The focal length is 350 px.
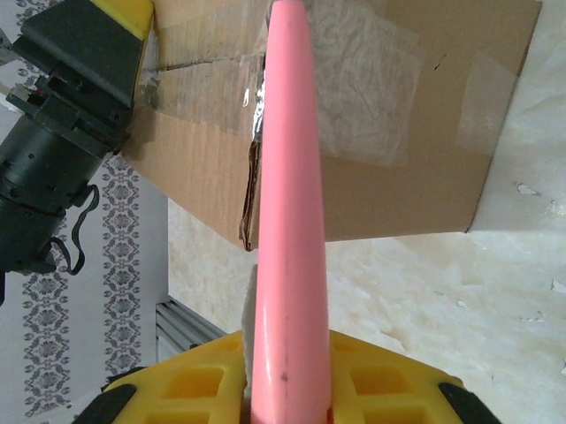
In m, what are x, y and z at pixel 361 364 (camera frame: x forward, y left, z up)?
(0.071, -0.016, -0.031)

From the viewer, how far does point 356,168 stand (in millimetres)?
144

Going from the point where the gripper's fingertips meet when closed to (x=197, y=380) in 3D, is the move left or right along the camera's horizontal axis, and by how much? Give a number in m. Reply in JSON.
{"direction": "left", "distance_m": 0.018}

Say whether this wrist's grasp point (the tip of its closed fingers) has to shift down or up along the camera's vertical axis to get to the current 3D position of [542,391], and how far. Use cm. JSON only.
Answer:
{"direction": "down", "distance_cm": 6.2}

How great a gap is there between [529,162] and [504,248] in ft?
0.166

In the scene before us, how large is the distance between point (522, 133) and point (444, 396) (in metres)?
0.188

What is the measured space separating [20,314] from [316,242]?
2.487 ft

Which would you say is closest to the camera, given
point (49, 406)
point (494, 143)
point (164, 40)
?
point (164, 40)

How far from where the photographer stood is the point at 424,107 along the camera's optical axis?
163 millimetres

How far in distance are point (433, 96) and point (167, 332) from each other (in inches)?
27.20

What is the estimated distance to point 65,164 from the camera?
23.0 centimetres

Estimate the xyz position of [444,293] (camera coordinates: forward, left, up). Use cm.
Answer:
(23.4, -10.9, -5.3)

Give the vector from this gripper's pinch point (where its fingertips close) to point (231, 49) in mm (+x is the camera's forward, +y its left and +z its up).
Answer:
(32, 20, 96)

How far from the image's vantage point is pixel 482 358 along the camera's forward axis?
0.703 feet

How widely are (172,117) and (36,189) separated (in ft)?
0.417

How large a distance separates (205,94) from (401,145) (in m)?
0.091

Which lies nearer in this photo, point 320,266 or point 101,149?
point 320,266

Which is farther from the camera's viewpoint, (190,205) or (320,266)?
(190,205)

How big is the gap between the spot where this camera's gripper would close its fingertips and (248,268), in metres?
0.353

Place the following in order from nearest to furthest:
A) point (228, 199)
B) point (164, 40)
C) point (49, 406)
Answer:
point (228, 199)
point (164, 40)
point (49, 406)

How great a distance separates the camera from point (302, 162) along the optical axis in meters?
0.066

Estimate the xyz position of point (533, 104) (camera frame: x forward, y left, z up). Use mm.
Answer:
(190, -138, 61)

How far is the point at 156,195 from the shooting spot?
0.760 meters

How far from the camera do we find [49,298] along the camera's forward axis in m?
0.648

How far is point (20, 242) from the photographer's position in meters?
0.237

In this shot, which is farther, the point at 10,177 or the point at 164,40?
the point at 10,177

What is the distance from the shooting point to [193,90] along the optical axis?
153 mm
